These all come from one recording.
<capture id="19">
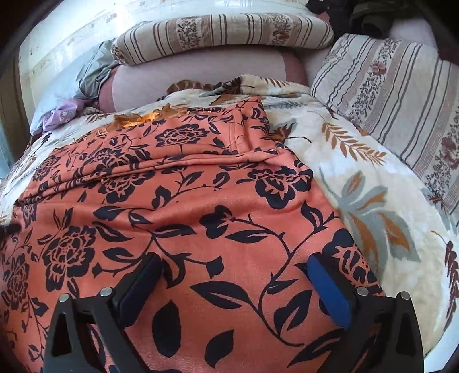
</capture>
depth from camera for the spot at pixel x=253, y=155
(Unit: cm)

The depth is 18.4 centimeters.

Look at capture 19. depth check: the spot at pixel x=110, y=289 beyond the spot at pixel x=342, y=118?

No.

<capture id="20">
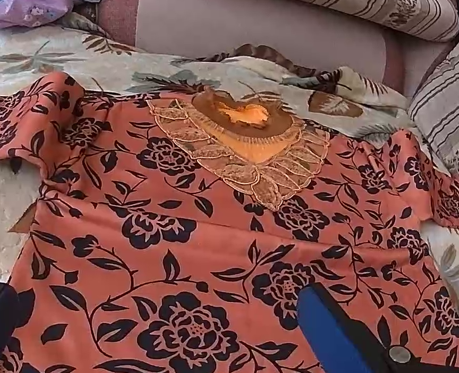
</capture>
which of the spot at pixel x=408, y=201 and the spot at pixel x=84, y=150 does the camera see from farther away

The spot at pixel x=408, y=201, by depth.

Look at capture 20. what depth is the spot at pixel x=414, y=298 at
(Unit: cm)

It's about 32.2 centimeters away.

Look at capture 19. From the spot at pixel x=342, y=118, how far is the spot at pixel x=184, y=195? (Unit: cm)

Roughly 43.6 centimeters.

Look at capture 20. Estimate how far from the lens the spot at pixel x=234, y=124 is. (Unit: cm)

Looks like 46.6 centimeters.

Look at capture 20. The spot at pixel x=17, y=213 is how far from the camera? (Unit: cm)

Estimated at 26.4 centimeters.

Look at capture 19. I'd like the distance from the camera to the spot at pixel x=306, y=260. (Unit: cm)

It's 10.5 centimeters away.

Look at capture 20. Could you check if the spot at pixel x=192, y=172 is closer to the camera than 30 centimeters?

No.

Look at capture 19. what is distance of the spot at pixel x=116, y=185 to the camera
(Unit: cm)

The camera is 16.3 centimeters from the spot at pixel x=116, y=185.

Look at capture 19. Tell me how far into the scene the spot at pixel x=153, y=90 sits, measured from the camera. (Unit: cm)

The depth is 45.8 centimeters.

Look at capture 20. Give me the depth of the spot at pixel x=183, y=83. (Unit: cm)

54.2 centimeters, roughly.

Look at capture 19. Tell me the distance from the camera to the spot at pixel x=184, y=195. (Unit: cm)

Roughly 15.3 centimeters from the viewpoint.

